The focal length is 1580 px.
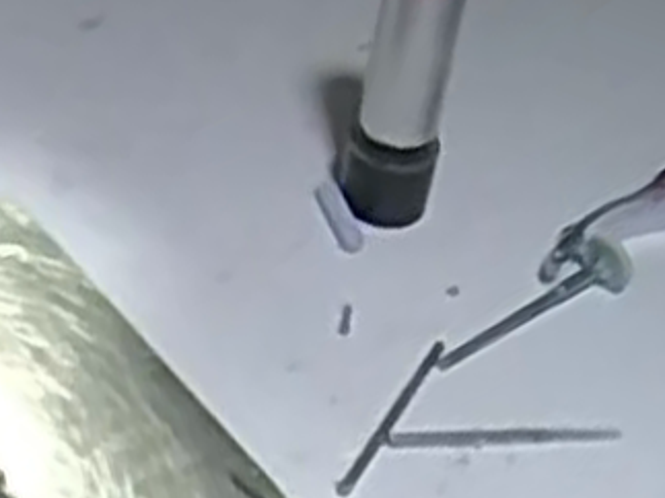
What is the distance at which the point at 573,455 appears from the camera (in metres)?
0.294

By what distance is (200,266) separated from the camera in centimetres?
31.7

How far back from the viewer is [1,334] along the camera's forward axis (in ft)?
0.967

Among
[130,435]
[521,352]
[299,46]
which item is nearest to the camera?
[130,435]

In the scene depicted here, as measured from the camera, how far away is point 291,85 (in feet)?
1.205

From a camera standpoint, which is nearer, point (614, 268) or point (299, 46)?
point (614, 268)

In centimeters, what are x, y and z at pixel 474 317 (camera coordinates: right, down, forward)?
(2.8, 1.4, 31.6)

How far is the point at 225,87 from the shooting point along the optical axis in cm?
36.1

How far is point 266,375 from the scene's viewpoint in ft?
0.968

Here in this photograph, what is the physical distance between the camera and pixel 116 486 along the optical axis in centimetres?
27.3

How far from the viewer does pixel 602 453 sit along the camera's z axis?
0.294 metres

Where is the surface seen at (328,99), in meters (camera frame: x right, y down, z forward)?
(-0.001, -0.035, 0.367)

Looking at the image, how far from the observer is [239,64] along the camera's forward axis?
36.9cm

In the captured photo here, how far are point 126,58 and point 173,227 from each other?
0.199 feet

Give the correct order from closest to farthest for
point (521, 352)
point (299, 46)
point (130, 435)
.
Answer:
point (130, 435), point (521, 352), point (299, 46)

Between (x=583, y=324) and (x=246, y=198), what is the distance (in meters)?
0.074

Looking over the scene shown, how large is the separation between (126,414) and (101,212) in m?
0.059

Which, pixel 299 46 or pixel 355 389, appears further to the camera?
pixel 299 46

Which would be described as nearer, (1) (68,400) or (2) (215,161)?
(1) (68,400)

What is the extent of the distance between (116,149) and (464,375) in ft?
0.307

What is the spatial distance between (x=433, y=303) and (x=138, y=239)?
0.061 meters

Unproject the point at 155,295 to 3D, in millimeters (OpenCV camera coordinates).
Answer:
(-35, 9, 314)

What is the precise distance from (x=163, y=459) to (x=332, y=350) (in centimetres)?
4.3
